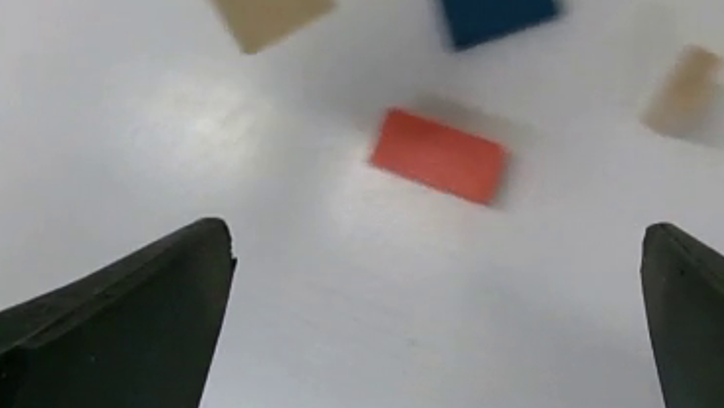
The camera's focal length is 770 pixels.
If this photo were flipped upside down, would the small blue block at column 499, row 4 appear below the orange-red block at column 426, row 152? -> yes
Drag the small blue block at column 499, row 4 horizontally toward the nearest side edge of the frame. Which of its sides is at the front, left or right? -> right
